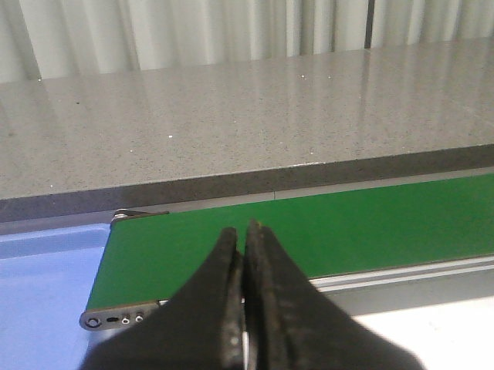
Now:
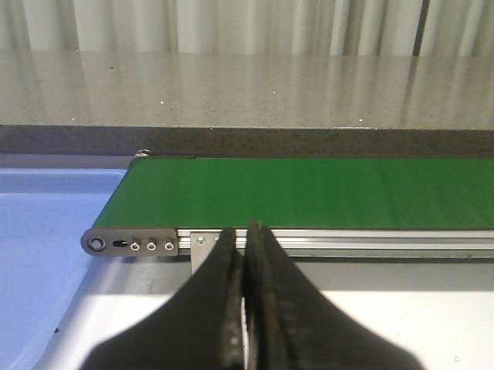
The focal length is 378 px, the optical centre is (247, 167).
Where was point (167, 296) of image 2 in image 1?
hidden
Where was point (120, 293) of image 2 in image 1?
hidden
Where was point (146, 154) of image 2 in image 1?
[124, 214]
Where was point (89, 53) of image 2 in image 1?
[52, 82]
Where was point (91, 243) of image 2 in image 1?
[88, 322]
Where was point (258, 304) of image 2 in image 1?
on the gripper
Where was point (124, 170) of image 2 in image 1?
[105, 227]
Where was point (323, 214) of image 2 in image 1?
hidden
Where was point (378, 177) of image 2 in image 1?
[327, 217]
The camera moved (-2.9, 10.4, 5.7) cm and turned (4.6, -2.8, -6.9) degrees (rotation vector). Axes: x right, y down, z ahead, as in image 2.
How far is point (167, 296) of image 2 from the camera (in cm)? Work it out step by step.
Match in image 1: hidden, so can't triangulate
Depth ≈ 35.1 cm
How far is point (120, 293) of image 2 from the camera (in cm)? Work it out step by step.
Match in image 1: hidden, so can't triangulate
Depth ≈ 35.3 cm
